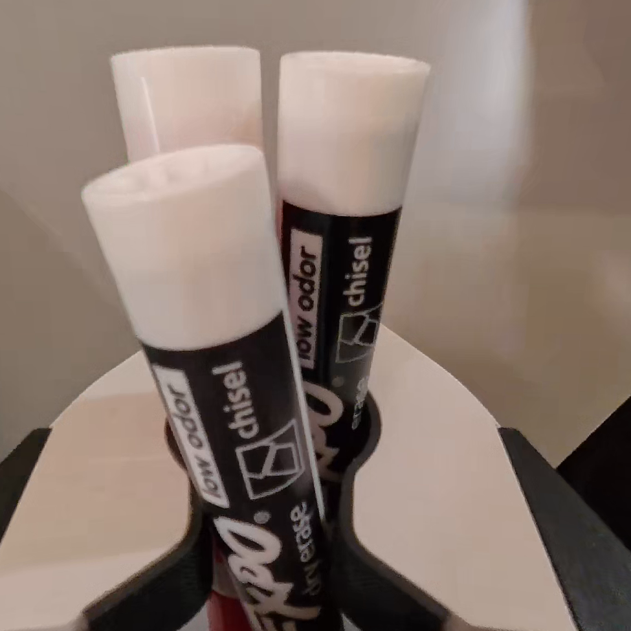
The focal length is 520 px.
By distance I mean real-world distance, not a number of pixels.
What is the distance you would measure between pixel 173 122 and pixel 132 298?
2.5cm

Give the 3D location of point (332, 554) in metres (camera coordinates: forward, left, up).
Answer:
(0.078, -0.002, -0.038)

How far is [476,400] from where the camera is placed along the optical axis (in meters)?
0.104

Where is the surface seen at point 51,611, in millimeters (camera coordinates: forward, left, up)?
(58, 33, -37)

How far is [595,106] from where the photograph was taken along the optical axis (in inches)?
9.66

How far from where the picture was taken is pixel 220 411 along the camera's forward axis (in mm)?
58

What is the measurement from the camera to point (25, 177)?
185 millimetres

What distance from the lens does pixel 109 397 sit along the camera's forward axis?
0.098 m

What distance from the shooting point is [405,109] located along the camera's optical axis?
0.065 metres

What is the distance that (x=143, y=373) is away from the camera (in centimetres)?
10.7

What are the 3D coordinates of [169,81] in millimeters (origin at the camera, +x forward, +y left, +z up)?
(64, 18, 27)

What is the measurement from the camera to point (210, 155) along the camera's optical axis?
0.176 ft

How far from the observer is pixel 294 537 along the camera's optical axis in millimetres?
71
